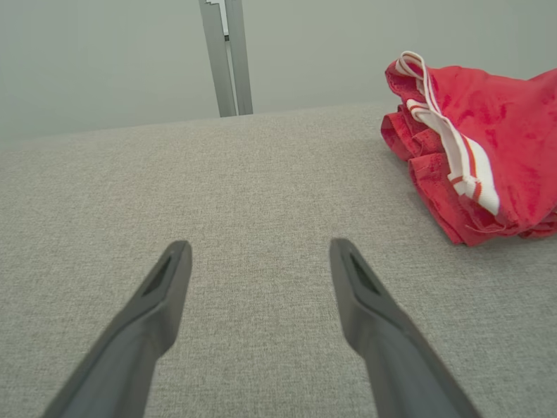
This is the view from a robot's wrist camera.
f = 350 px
pixel of the garment ... 529,153
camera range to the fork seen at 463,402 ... fork not visible
point 22,118 camera depth ... 727mm
